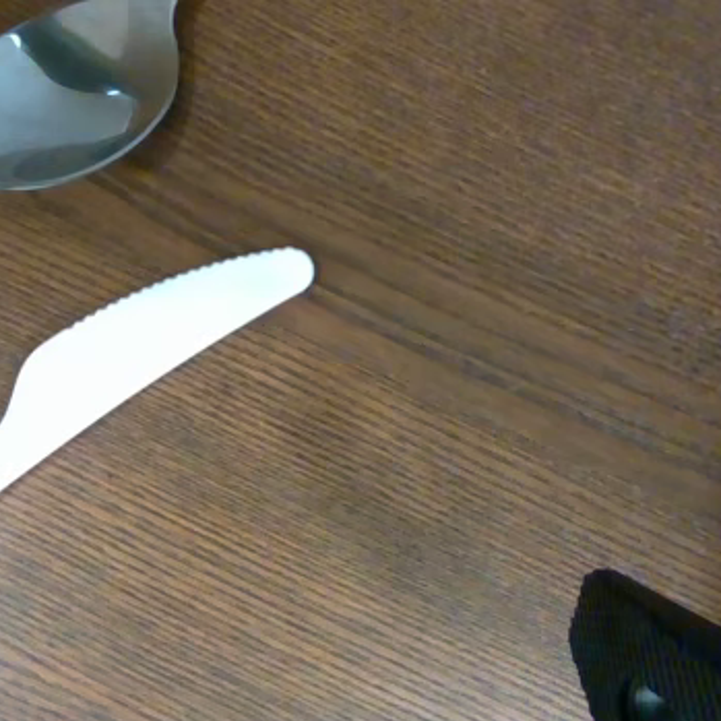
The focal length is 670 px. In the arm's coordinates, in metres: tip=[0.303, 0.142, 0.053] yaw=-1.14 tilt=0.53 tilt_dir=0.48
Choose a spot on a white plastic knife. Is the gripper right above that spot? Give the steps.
White plastic knife: pixel (116, 352)
Going straight down, the gripper lands at: (266, 535)
Error right in the picture ≈ -0.035 m
Error up in the picture ≈ 0.043 m
Picture right, in the arm's axes = (cos(yaw), sin(yaw)) = (cos(-1.14), sin(-1.14)) = (0.418, -0.909)
Picture up, in the arm's axes = (-sin(yaw), cos(yaw)) = (0.909, 0.418)
Move = error right * picture right + error up * picture up = -0.035 * (0.418, -0.909) + 0.043 * (0.909, 0.418) = (0.024, 0.050) m
Goal = tip + move = (0.303, 0.142) + (0.024, 0.050) = (0.327, 0.192) m
Distance to move = sqrt(0.024^2 + 0.050^2) = 0.055 m
Lined up (within 0.02 m)? 0.055 >= 0.02, so no
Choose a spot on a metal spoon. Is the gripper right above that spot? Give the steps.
Metal spoon: pixel (50, 102)
Going straight down, the gripper lands at: (266, 535)
Error right in the picture ≈ -0.049 m
Error up in the picture ≈ 0.097 m
Picture right, in the arm's axes = (cos(yaw), sin(yaw)) = (cos(-1.14), sin(-1.14)) = (0.418, -0.909)
Picture up, in the arm's axes = (-sin(yaw), cos(yaw)) = (0.909, 0.418)
Move = error right * picture right + error up * picture up = -0.049 * (0.418, -0.909) + 0.097 * (0.909, 0.418) = (0.068, 0.085) m
Goal = tip + move = (0.303, 0.142) + (0.068, 0.085) = (0.371, 0.227) m
Distance to move = sqrt(0.068^2 + 0.085^2) = 0.109 m
Lined up (within 0.02 m)? 0.109 >= 0.02, so no
